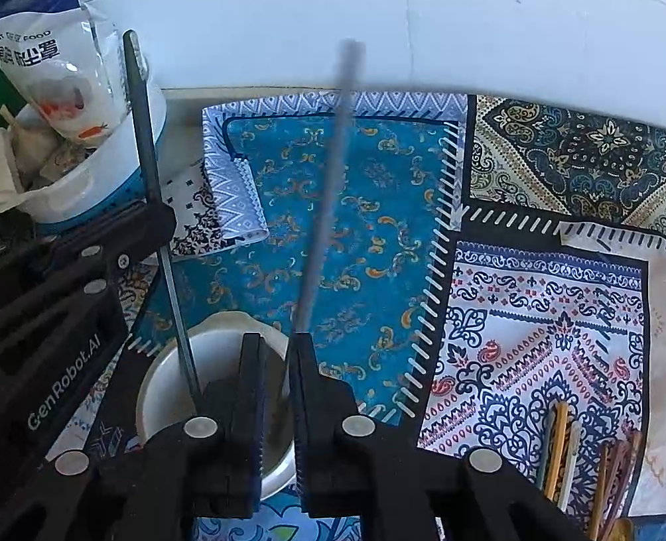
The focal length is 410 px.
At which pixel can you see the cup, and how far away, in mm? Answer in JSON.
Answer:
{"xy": [166, 378], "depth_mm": 194}

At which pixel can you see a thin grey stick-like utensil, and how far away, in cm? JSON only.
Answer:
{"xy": [328, 180], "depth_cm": 33.7}

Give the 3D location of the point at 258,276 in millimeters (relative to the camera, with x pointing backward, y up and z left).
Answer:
(-314, -4, 58)

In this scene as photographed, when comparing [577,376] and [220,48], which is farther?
[220,48]

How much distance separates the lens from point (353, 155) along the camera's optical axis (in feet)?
1.164

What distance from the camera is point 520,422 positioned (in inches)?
9.40

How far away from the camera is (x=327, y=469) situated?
0.070 meters

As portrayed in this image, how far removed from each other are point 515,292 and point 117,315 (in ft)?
0.850

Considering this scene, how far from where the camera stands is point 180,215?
1.114 feet

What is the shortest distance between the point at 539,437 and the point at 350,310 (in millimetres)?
163

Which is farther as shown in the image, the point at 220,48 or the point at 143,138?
the point at 220,48

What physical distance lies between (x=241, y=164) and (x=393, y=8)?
0.188 metres

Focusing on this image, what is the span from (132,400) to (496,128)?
361mm

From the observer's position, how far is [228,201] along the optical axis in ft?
1.021

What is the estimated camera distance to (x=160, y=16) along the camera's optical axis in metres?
0.291

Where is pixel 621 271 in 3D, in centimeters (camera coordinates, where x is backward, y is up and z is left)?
(-27.0, -0.5, -23.4)

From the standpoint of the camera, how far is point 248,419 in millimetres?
81

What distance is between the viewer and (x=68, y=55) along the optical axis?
8.56 inches
